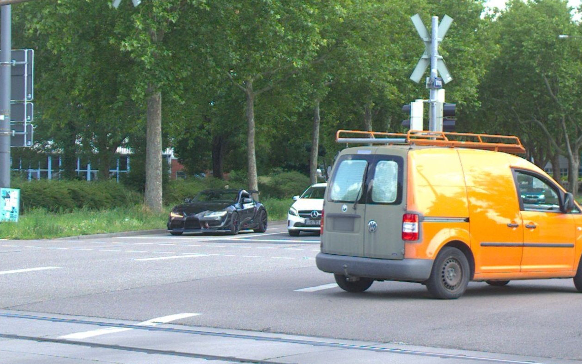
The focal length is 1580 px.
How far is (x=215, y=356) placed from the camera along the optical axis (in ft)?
43.2

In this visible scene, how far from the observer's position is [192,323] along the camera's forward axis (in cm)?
1577

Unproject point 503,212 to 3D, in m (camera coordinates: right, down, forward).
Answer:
(2.51, 0.36, 18.74)

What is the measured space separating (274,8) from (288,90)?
1993 centimetres

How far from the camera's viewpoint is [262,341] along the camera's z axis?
1429 centimetres

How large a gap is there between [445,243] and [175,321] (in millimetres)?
3779

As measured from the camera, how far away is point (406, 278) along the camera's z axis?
58.4ft

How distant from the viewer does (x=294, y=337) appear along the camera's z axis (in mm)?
14747

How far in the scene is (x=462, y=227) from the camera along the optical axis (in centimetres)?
1829

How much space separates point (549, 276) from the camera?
19.3 meters

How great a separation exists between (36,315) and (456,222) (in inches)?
196

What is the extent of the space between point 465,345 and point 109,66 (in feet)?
153

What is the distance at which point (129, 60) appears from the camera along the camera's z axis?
5611 centimetres

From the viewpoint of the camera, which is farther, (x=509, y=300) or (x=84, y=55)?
(x=84, y=55)

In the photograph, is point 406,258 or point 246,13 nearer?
point 406,258

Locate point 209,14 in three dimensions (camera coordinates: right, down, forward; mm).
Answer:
(-2439, -4957, 47035)

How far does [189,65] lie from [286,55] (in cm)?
1001

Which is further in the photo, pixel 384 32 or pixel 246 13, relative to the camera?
pixel 384 32

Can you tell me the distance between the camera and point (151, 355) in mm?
13087

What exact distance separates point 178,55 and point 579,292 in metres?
32.1

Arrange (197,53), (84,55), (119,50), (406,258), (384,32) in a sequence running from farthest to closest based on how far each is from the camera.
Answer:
(384,32) > (119,50) > (197,53) > (84,55) > (406,258)

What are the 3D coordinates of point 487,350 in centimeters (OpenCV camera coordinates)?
(172, 146, 1382)

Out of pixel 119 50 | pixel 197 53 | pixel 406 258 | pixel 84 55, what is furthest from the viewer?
pixel 119 50
